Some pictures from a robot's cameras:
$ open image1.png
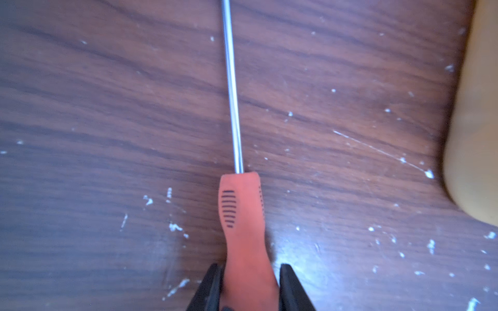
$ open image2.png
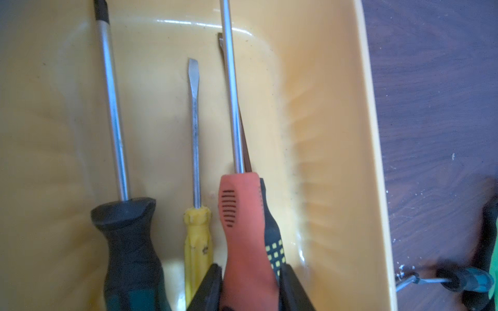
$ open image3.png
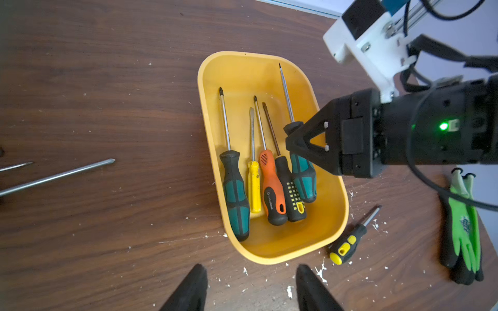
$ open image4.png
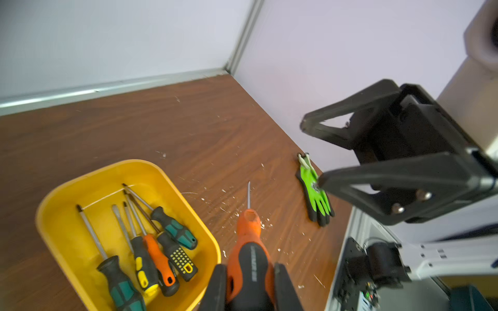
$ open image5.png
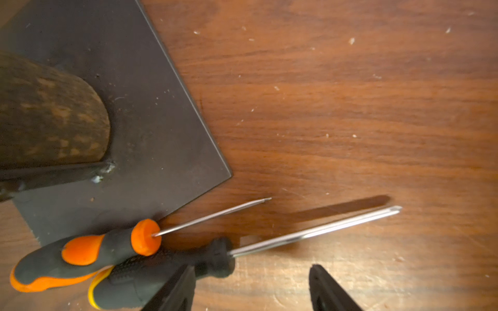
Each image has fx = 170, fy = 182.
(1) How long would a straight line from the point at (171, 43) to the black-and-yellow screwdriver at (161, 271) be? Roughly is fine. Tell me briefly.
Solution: I get 5 inches.
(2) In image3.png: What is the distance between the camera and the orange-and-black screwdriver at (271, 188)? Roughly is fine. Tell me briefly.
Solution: That's 9 inches.
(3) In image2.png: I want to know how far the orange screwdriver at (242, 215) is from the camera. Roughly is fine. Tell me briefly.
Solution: Depth: 3 inches.
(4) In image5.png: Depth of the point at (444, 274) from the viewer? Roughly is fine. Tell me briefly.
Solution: About 4 inches.
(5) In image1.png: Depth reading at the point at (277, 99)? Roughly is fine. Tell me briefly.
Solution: Close to 4 inches.
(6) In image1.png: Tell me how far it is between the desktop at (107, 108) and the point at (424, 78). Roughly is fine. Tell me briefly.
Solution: I get 7 inches.
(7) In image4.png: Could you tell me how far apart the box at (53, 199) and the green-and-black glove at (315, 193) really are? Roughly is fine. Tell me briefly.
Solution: roughly 23 inches
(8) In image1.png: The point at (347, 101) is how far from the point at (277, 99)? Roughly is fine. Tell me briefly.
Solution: That's roughly 2 inches.
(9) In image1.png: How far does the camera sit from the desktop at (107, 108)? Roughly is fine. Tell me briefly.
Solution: 3 inches.
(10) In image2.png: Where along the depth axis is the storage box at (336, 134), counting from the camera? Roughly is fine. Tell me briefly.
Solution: I'd say 4 inches.
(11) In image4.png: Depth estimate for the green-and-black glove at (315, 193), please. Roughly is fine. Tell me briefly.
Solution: Estimated at 22 inches.
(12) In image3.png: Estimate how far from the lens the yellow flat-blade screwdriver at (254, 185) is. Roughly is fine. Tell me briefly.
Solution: The yellow flat-blade screwdriver at (254, 185) sits about 10 inches away.
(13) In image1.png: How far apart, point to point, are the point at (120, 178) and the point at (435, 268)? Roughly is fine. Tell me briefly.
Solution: Roughly 9 inches.
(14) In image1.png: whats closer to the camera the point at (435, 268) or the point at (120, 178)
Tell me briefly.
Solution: The nearer one is the point at (120, 178).
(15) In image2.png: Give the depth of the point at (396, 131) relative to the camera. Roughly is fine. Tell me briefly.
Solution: Maybe 8 inches.
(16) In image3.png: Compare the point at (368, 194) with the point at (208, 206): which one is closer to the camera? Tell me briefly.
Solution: The point at (208, 206) is closest.
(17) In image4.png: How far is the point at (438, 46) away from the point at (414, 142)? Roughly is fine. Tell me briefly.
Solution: Estimated: 20 inches.
